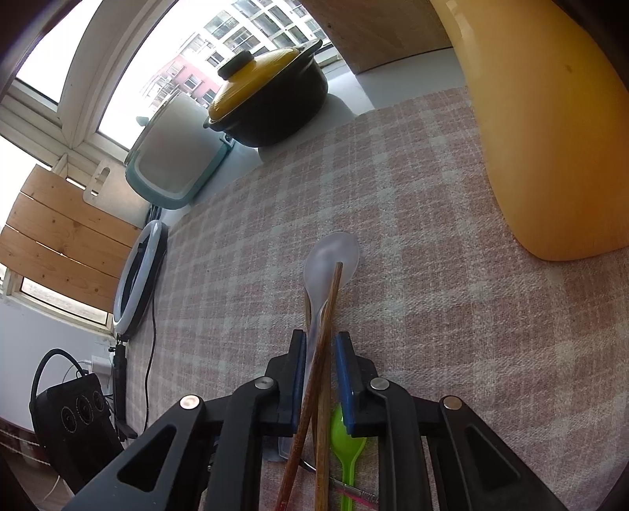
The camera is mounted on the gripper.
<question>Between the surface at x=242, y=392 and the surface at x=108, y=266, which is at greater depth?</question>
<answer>surface at x=108, y=266</answer>
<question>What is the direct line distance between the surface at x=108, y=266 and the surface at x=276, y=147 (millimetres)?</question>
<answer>517</answer>
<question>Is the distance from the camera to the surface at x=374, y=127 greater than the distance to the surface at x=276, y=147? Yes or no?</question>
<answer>no</answer>
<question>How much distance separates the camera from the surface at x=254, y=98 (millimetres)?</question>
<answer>193</answer>
